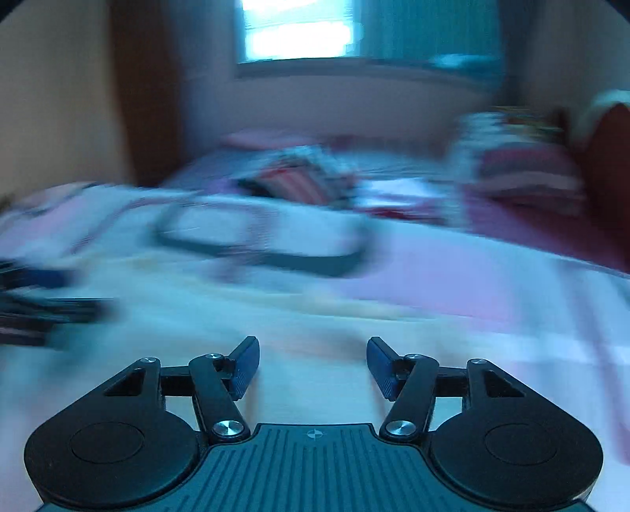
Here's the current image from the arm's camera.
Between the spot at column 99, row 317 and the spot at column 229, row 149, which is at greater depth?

The spot at column 229, row 149.

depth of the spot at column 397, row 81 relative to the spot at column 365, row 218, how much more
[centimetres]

102.2 cm.

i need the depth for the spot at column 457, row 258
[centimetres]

23.0 cm.

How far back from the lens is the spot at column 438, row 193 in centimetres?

91.7 cm.

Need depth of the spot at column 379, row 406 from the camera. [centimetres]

13.7 cm.

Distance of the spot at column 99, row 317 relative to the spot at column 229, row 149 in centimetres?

145.0 cm.

